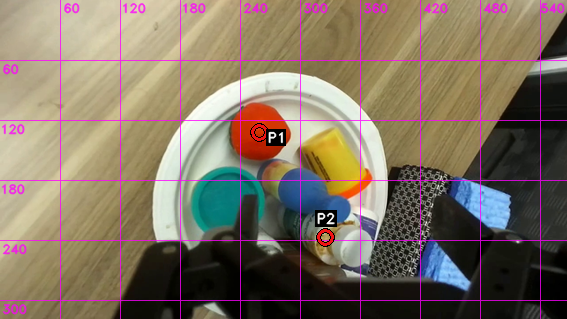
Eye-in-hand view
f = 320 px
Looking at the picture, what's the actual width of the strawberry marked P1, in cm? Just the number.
4.4
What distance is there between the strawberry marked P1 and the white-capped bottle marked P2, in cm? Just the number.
9.0
